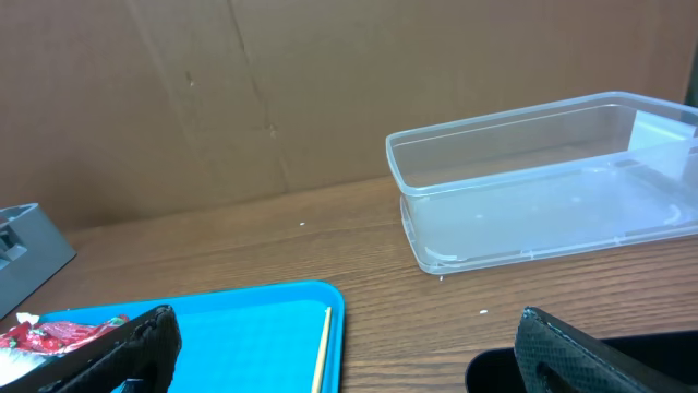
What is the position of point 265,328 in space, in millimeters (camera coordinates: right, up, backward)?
(-81, -133, -354)

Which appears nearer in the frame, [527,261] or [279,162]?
[527,261]

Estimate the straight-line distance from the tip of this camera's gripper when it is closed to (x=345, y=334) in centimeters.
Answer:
25.3

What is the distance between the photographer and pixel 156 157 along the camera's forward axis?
24.88 inches

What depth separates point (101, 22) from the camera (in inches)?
20.81

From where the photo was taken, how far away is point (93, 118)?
1.973ft

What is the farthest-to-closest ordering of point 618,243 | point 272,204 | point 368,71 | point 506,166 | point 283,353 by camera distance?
point 272,204 > point 368,71 > point 506,166 > point 618,243 > point 283,353

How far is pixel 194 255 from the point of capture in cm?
52.0

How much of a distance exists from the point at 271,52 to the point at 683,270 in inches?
21.79

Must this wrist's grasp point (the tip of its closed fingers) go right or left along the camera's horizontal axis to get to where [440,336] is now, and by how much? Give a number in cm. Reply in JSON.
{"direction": "right", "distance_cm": 8.2}

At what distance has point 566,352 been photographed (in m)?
0.074

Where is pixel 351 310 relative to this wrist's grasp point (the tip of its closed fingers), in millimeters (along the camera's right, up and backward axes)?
(6, -81, -260)

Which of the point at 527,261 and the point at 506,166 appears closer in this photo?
the point at 527,261

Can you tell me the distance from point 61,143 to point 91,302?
1.091 ft

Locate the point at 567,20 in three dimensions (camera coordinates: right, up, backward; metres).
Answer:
(0.321, 0.253, -0.507)

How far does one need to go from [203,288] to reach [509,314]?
349mm

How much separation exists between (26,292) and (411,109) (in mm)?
647

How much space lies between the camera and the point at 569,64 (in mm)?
535

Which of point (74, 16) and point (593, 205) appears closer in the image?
point (593, 205)

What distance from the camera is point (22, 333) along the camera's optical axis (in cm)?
36.1

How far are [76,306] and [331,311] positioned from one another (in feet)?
1.197

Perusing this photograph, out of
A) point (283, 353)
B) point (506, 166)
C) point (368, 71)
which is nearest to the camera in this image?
point (283, 353)

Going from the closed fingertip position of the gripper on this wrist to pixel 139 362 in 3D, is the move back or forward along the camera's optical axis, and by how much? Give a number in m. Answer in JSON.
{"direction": "back", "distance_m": 0.017}

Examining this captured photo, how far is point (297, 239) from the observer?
50.1cm

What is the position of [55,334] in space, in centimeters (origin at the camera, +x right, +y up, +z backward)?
(-30.4, -14.6, -36.6)

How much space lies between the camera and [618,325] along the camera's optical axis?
0.278 meters

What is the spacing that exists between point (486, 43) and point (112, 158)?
66.3 cm
